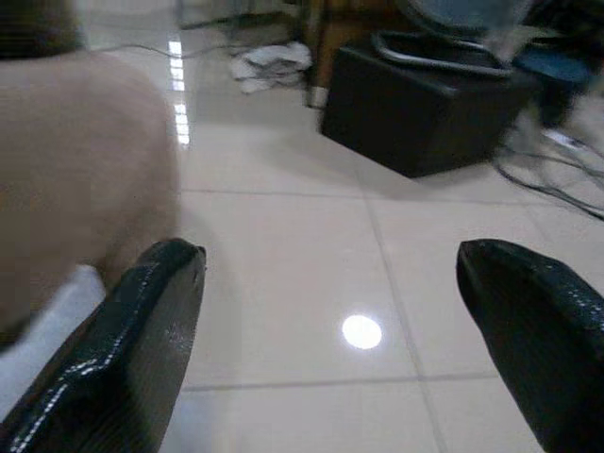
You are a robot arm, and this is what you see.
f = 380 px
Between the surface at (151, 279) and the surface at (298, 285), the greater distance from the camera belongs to the surface at (298, 285).
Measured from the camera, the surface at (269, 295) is 0.854 metres away.
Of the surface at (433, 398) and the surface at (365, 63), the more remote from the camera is the surface at (365, 63).
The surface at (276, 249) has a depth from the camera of 0.942 metres.
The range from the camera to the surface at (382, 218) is 1.075 metres.
